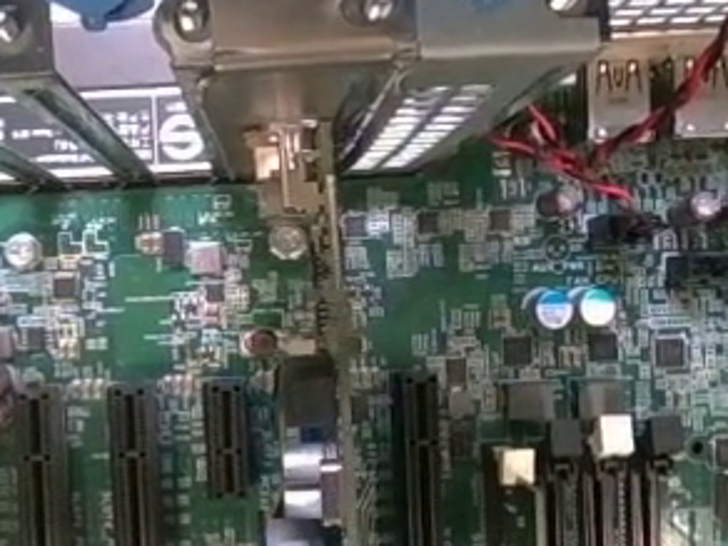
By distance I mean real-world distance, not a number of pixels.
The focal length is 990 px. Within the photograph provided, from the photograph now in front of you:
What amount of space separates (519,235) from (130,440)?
9.5cm

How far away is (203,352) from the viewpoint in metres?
0.213

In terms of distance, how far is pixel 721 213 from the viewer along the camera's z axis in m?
0.219

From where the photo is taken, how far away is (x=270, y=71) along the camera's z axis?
11.1 cm

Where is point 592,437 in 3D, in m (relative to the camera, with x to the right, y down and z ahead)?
(0.046, 0.034, 0.207)

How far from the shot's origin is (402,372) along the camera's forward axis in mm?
215

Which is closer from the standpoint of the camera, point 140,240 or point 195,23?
point 195,23

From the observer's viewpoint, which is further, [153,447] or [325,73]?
[153,447]

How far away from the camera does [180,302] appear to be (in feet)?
0.697

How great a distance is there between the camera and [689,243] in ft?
0.730

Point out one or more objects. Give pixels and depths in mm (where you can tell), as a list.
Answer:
- motherboard (686, 367): 224 mm
- gpu (305, 517)

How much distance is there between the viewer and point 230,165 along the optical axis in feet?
0.628

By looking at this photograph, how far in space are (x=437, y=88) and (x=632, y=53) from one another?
9.0 cm

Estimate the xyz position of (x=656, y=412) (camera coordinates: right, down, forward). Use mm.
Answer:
(63, 31, 223)

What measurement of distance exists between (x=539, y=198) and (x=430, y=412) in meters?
0.053

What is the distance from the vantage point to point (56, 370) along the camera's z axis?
0.209m

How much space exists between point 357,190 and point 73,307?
67 millimetres
